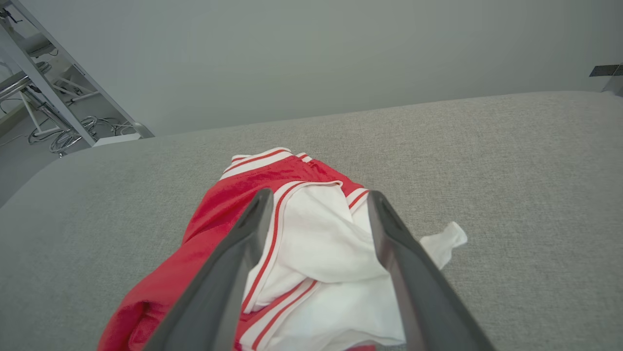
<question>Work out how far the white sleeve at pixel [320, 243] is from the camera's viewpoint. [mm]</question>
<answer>172 millimeters</answer>
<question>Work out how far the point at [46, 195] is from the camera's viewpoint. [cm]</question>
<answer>40.1 centimeters</answer>
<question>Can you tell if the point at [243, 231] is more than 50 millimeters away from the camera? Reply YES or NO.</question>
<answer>YES</answer>
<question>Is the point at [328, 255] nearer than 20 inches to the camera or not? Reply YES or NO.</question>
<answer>YES</answer>
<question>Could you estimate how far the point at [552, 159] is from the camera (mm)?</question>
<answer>218 millimeters</answer>
